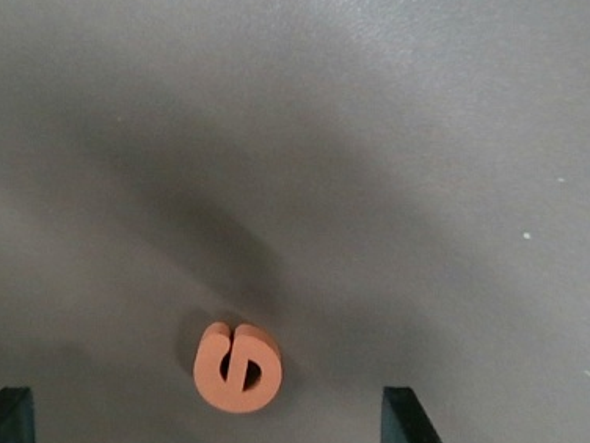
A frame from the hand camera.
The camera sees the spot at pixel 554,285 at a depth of 18 cm.
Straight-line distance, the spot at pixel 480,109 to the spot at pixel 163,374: 12 cm.
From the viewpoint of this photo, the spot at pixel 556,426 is 20 cm away.
